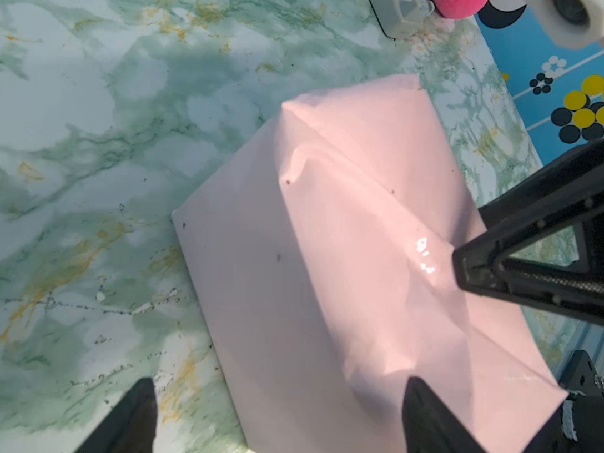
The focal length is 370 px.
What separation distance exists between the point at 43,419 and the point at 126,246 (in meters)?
0.078

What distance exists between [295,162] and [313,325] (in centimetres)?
4.9

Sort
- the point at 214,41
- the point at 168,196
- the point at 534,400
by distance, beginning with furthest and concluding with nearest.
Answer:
1. the point at 214,41
2. the point at 168,196
3. the point at 534,400

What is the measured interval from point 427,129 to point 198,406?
0.174 metres

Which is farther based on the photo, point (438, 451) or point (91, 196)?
point (91, 196)

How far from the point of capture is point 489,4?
0.626m

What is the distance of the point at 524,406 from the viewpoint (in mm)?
141

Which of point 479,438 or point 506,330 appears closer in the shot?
point 479,438

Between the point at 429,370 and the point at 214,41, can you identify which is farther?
the point at 214,41

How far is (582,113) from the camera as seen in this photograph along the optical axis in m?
0.593

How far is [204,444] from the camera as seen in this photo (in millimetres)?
205

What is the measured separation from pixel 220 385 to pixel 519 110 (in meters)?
0.652

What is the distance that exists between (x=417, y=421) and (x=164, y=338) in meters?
0.149

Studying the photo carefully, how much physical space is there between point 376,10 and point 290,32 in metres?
0.150

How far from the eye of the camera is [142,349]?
0.195 metres

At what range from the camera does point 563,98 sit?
1.973ft

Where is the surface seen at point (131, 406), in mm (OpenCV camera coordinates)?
(-37, 36, 83)

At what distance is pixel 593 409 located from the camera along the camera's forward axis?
40.6 cm

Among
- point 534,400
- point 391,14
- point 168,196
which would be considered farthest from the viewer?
point 391,14

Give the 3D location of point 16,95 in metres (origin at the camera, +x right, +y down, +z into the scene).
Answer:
(-0.149, -0.064, 0.179)

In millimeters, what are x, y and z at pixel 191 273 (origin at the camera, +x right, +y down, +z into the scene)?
(-63, 24, 213)

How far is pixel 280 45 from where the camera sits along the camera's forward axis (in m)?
0.307

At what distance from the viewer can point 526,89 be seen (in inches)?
24.76
